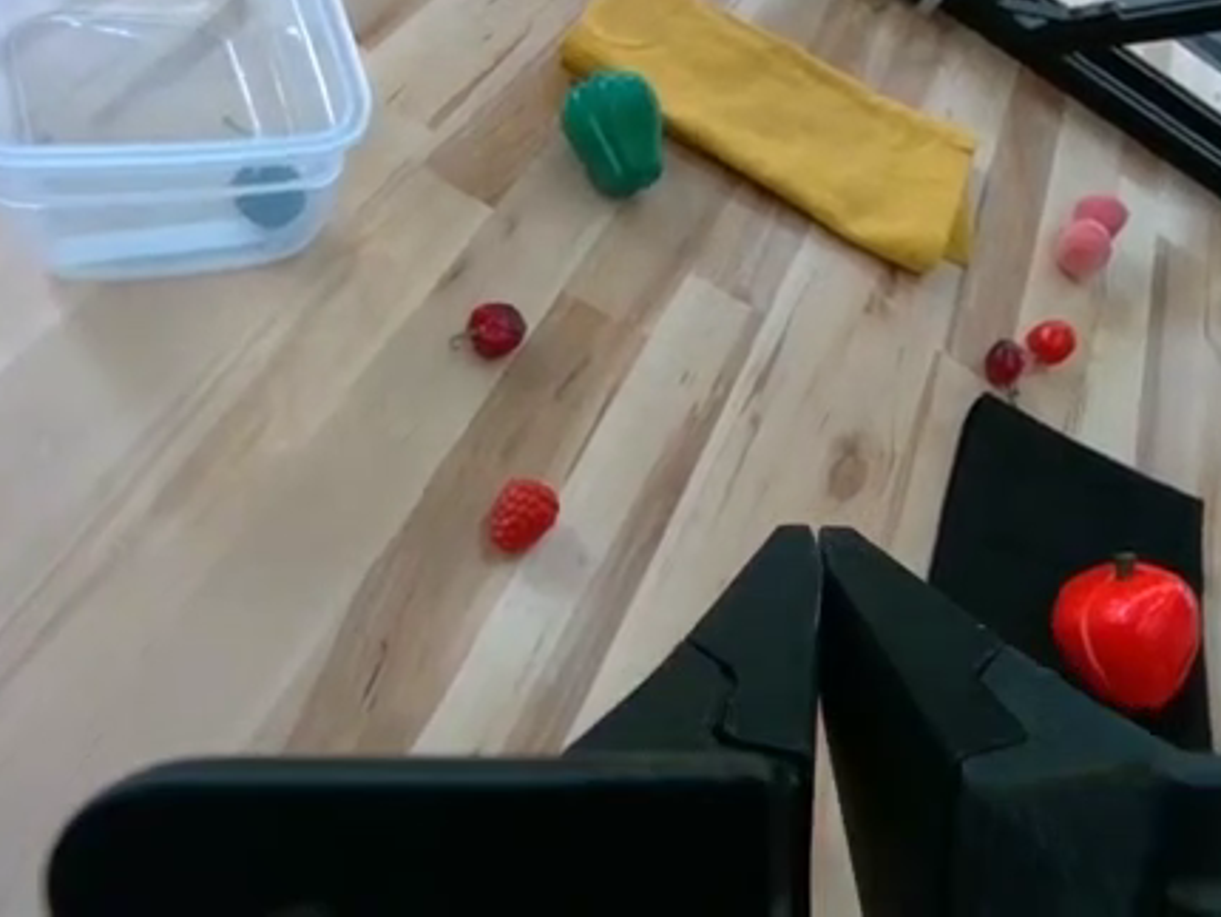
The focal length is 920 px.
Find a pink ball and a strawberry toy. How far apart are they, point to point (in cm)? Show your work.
Pink ball: at (1086, 239), depth: about 55.7 cm
Strawberry toy: at (523, 515), depth: about 33.3 cm
Difference in the image plane: about 32.0 cm
Depth difference = 55.7 - 33.3 = 22.4 cm
Total distance = sqrt(difference in the image plane^2 + depth difference^2) = sqrt(32.0^2 + 22.4^2) = 39.1 cm
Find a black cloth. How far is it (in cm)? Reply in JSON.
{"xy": [1046, 506], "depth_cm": 44.8}
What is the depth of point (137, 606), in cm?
28.6
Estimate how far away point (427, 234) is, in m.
0.392
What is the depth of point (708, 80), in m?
0.504
